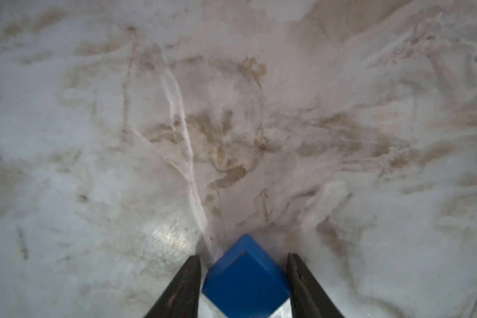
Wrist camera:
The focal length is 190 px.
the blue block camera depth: 3.3 in.
